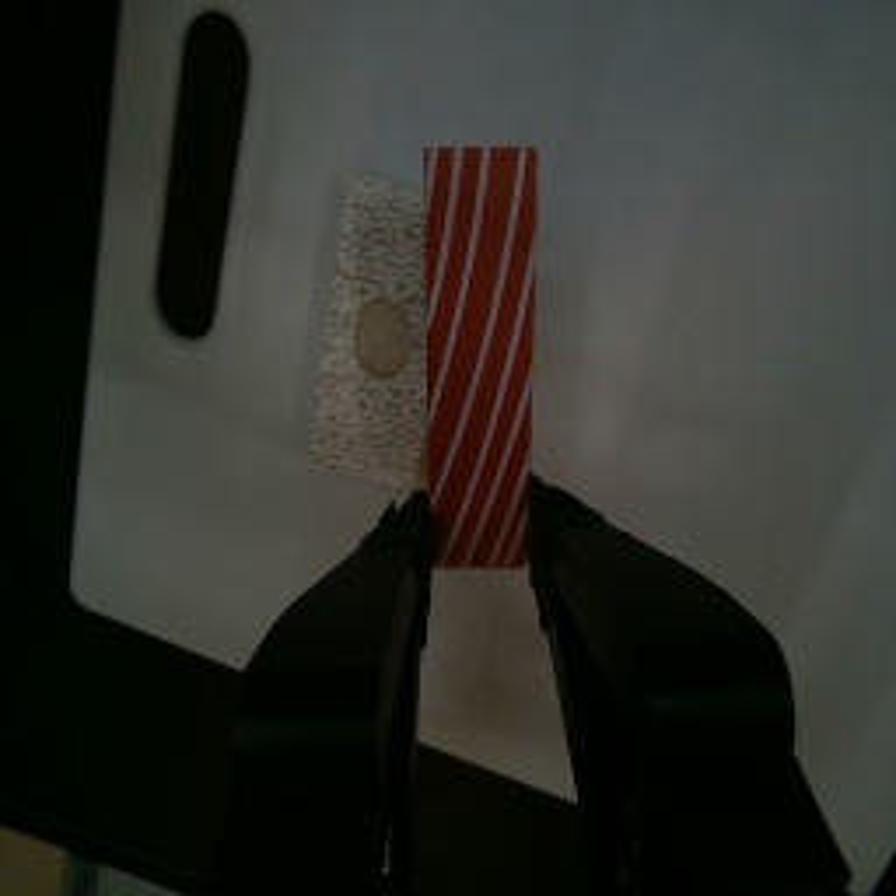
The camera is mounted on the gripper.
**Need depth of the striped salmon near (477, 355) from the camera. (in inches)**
approx. 5.1 in

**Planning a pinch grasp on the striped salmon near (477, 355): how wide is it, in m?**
approx. 0.024 m

